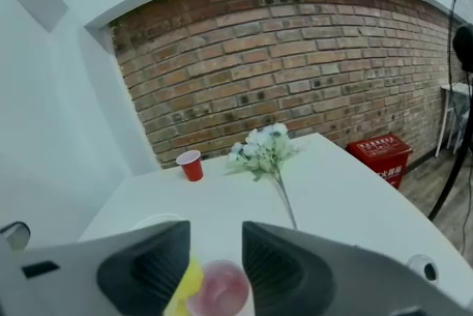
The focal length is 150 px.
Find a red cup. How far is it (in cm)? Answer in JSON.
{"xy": [187, 162], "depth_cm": 44.5}
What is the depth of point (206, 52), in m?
0.604
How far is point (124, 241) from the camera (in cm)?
6.5
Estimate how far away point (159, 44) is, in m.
0.585
